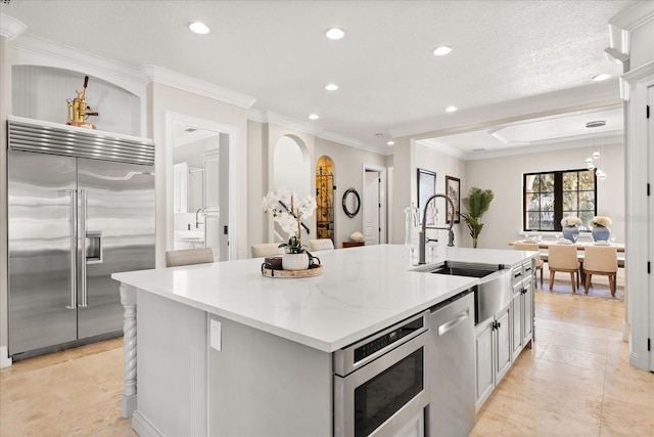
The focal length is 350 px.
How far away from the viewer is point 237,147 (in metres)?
4.54

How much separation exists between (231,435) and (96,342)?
2.81 meters

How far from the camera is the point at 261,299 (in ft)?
4.78

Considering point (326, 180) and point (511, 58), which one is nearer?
point (511, 58)

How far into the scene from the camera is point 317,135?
6273mm

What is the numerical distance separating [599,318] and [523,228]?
14.3 feet

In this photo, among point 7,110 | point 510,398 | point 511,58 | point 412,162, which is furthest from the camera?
point 412,162

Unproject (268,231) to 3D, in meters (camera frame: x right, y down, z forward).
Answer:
(-0.89, 0.20, 5.31)

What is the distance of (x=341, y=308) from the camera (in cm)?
132

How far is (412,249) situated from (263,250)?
4.50 feet

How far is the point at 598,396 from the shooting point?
2371mm

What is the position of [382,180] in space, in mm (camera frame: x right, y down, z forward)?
(1295, -879, 8109)

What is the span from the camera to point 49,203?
3.04m

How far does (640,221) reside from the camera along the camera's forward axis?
9.08 feet

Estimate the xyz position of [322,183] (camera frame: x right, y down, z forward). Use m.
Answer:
(-0.09, -0.70, 7.07)

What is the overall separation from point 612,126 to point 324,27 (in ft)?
20.0

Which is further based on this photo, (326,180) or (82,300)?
(326,180)

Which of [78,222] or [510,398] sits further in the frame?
[78,222]

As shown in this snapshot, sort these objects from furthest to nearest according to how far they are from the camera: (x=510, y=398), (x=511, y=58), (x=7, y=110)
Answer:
1. (x=511, y=58)
2. (x=7, y=110)
3. (x=510, y=398)

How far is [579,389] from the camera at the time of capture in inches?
97.2

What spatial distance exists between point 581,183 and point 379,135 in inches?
179

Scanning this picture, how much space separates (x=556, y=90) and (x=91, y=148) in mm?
5272

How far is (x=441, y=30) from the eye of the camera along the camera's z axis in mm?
2912
